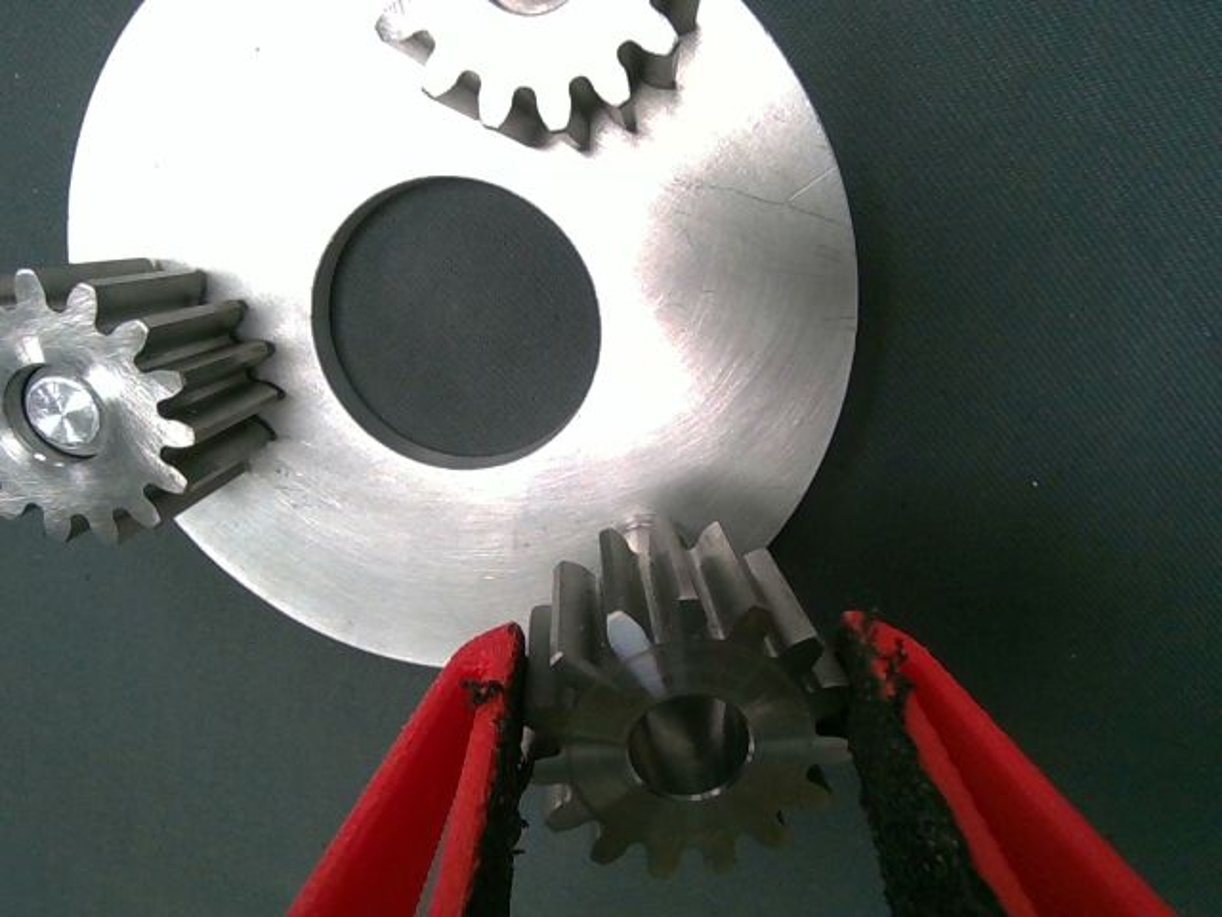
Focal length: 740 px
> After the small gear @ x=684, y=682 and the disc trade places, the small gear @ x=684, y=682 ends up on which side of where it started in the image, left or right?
left
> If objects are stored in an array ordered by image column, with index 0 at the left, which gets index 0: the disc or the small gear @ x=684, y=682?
the disc
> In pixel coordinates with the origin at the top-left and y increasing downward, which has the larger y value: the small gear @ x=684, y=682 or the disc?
the small gear
